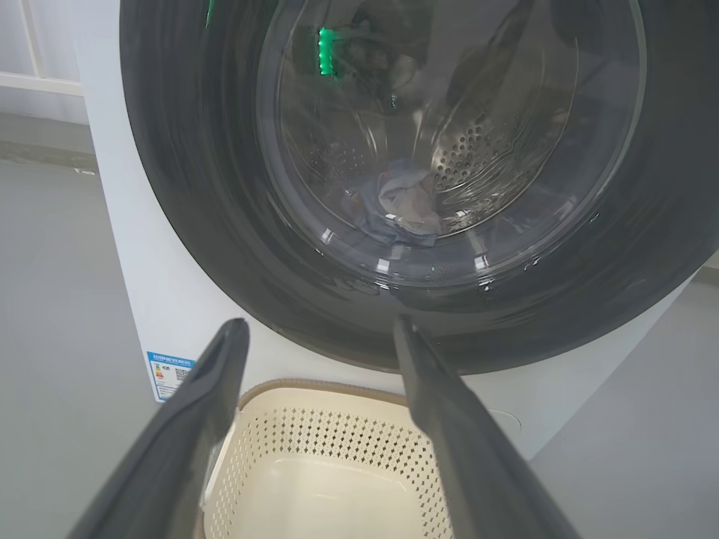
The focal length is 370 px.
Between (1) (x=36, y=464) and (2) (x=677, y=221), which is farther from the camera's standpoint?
(1) (x=36, y=464)

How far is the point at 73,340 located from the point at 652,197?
30.95 inches

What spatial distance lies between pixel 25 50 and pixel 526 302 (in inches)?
50.68

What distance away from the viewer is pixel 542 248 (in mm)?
335

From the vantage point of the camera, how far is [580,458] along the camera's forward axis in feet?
1.93

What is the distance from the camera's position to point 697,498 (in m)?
0.56

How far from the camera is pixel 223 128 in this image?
0.926 feet

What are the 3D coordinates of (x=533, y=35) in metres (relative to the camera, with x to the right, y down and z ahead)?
(0.122, -0.164, 0.257)

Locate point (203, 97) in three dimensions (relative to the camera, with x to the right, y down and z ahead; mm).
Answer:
(-117, -130, 264)

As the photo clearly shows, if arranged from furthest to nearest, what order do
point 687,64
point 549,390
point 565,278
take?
point 549,390, point 565,278, point 687,64

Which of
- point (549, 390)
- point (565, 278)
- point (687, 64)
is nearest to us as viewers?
point (687, 64)

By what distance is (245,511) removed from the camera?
0.45 m

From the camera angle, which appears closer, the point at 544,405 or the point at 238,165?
the point at 238,165

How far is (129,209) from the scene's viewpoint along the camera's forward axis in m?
0.33

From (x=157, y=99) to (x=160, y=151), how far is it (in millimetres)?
39

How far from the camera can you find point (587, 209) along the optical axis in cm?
30.7

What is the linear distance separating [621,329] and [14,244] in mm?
1032

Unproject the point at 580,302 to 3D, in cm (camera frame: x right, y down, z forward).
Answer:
(19.0, 2.9, 32.8)

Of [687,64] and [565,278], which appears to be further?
[565,278]

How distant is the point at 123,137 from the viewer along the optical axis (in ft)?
0.97

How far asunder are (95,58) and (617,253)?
44.2 cm

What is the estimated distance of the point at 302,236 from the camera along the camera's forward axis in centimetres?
34.2

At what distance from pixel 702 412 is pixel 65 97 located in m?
1.65
